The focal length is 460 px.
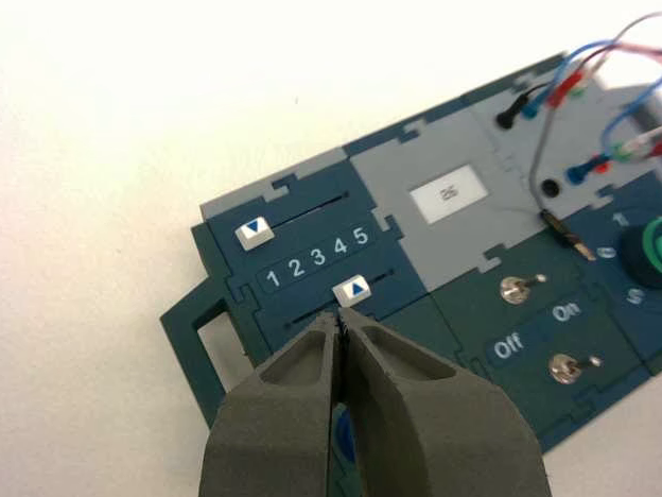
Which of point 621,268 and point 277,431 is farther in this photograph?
point 621,268

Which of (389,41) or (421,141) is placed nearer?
(421,141)

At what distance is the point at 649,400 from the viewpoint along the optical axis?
1.234 ft

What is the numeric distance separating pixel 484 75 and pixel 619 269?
0.233m

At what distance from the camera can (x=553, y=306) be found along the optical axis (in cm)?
29.2

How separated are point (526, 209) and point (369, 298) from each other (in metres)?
0.125

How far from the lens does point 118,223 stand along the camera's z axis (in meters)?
0.351

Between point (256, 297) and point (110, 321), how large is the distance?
0.455ft

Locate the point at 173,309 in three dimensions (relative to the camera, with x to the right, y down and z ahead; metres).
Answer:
(-0.089, 0.034, 0.253)

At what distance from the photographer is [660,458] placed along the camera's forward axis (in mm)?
363

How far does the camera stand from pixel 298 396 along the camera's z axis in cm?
8.2

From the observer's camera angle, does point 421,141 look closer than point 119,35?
Yes

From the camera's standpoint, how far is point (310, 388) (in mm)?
86

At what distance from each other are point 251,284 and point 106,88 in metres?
0.247

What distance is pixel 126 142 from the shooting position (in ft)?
1.222

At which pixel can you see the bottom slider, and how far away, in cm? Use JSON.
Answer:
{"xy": [353, 290], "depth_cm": 26.6}

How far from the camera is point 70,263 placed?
1.103 ft

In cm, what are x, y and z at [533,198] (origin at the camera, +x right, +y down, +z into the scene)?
(13.4, -3.4, 31.3)
